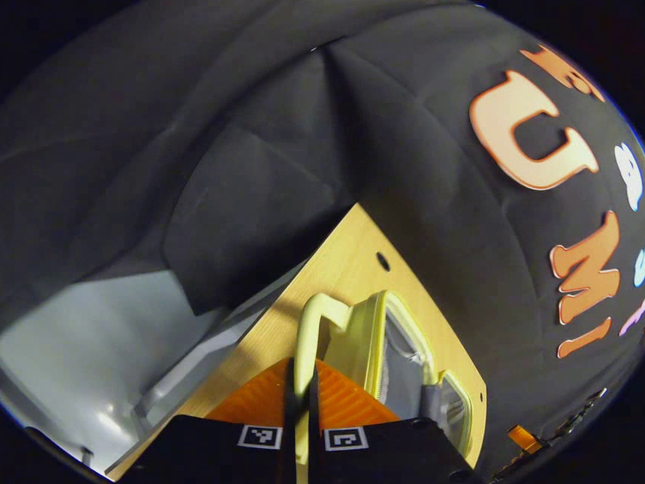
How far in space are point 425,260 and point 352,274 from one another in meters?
0.345

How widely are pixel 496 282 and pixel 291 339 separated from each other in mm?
690

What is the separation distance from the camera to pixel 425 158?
0.540 meters

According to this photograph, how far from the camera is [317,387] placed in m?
0.100

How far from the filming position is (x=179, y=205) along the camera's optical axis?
0.649 metres

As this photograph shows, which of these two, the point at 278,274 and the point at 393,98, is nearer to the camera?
the point at 393,98

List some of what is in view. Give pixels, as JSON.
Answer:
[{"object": "suitcase handle", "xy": [309, 322]}]

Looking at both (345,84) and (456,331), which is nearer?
(345,84)

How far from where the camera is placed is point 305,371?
11.4cm

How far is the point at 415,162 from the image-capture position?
0.556 metres

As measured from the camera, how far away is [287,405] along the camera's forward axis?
0.263 feet

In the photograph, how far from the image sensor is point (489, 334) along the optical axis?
64.3 centimetres

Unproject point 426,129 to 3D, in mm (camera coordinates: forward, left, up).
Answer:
(500, -261, 318)

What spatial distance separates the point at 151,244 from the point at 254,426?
834mm

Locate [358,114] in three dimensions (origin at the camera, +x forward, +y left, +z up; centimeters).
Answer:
(54.2, -10.0, 37.6)

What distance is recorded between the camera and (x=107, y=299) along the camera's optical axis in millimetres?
605

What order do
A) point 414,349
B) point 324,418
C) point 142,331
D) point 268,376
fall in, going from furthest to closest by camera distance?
1. point 142,331
2. point 414,349
3. point 268,376
4. point 324,418

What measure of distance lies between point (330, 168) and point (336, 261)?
0.359 meters
